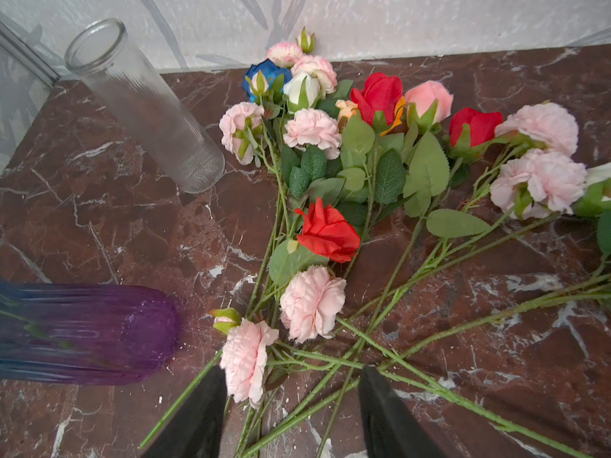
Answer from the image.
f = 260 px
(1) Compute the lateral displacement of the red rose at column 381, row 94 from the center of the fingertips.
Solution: right 108 millimetres
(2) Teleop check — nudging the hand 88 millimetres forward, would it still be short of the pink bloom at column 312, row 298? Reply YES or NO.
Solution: YES
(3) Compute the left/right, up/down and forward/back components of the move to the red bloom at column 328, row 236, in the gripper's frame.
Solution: right 45 millimetres; down 45 millimetres; forward 189 millimetres
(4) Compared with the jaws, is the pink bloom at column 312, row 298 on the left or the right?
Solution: right
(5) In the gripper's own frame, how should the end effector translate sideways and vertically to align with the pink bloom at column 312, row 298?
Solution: right 26 millimetres; down 86 millimetres
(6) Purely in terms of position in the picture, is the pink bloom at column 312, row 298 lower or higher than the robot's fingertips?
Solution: higher
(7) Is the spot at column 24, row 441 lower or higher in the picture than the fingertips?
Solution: lower
